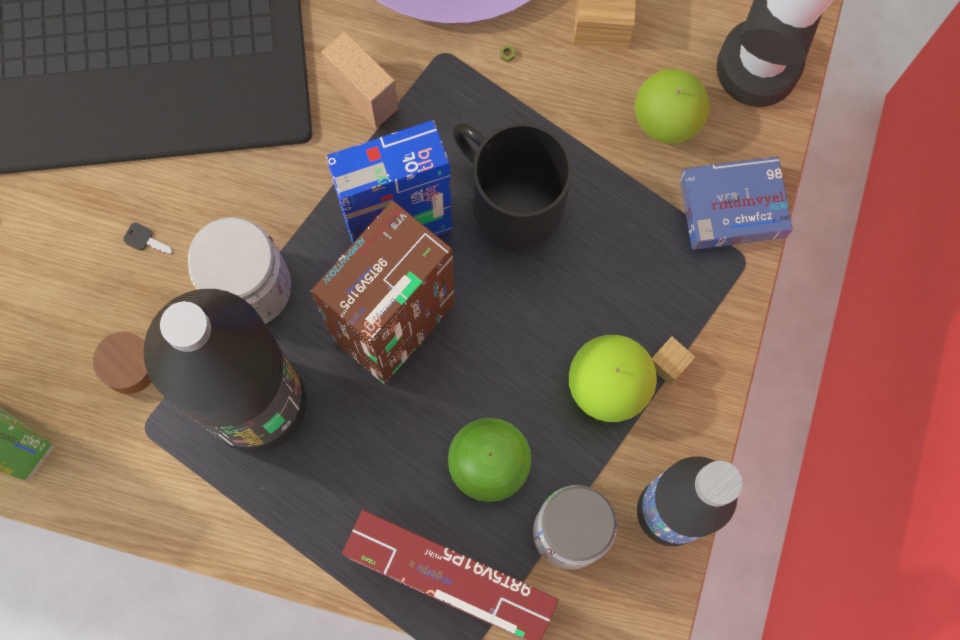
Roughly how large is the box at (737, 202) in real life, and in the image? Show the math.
Physical size ≈ 9.0 cm
Opposite edges: (685, 209), (786, 196)
Size in the image = √((786 - 685)² + (209 - 196)²) = 102 px
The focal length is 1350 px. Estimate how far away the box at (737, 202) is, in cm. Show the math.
Distance from the camera = focal length · physical size / size in the image = 1350 · 9.0 / 102 = 119.1 cm
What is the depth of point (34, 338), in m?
1.192
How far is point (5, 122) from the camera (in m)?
1.224
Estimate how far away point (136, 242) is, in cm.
120.9
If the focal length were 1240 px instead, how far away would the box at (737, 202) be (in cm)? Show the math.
Distance from the camera = focal length · physical size / size in the image = 1240 · 9.0 / 102 = 109.4 cm
